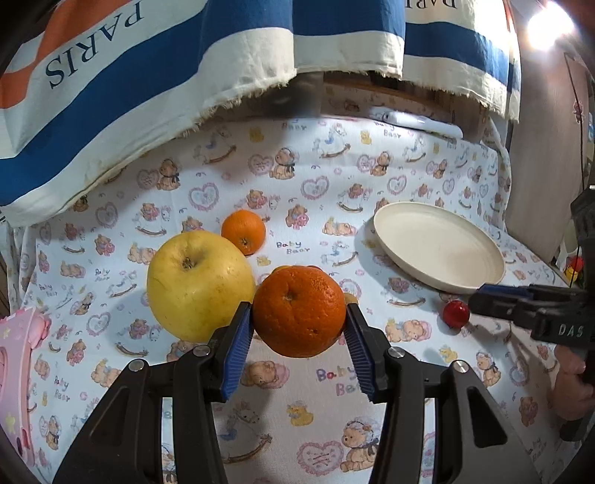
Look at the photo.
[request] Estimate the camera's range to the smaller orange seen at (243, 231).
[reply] Approximately 23.9 centimeters.
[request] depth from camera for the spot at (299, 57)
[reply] Approximately 16.4 centimeters.
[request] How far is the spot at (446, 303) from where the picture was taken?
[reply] Approximately 19.7 centimeters.
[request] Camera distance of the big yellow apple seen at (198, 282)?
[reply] Approximately 13.2 centimeters.
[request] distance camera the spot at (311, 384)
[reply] Approximately 14.2 centimeters.
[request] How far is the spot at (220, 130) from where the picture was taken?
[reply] Approximately 21.5 centimeters.
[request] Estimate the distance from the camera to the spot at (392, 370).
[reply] Approximately 6.9 centimeters.
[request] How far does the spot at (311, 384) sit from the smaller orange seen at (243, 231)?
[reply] Approximately 16.5 centimeters.
